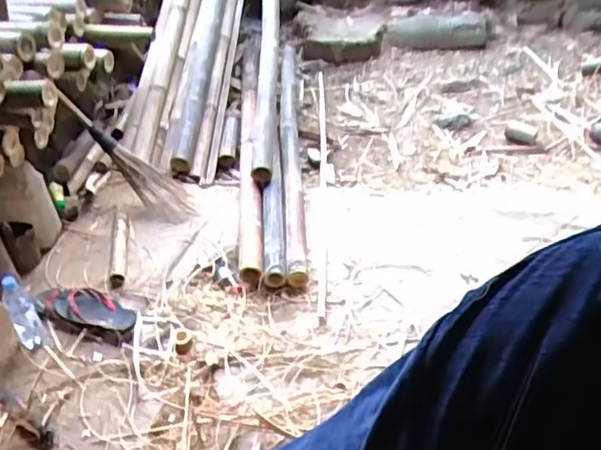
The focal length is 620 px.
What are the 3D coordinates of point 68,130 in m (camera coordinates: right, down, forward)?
(-0.799, -0.326, 2.133)

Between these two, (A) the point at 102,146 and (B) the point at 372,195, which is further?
(B) the point at 372,195

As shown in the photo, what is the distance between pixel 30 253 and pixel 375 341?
108.0 cm

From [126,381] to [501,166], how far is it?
1596mm

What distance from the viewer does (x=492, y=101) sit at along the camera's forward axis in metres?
2.759

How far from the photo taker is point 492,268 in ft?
6.665

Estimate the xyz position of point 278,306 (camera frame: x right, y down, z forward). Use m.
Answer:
(-0.064, 0.240, 1.828)

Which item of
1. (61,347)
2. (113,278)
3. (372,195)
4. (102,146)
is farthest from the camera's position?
(372,195)

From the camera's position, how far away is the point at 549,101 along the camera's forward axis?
2.637 meters

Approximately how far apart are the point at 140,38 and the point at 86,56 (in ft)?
1.552

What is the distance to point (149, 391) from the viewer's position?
5.226 feet

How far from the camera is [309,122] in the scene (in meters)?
2.649

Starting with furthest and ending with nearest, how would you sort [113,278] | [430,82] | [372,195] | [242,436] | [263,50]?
1. [430,82]
2. [263,50]
3. [372,195]
4. [113,278]
5. [242,436]

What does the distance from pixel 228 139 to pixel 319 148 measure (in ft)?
1.318

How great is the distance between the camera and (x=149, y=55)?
2.499m

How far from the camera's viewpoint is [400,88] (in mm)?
2822

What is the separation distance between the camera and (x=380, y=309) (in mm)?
1830

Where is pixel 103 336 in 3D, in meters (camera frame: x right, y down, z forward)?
(-0.546, 0.310, 1.718)

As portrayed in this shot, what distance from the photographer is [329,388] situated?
161.0 cm

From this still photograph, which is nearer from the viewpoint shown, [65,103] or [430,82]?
[65,103]

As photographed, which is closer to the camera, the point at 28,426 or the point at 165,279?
the point at 28,426

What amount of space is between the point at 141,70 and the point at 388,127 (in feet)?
3.552

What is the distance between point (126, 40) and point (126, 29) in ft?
0.287
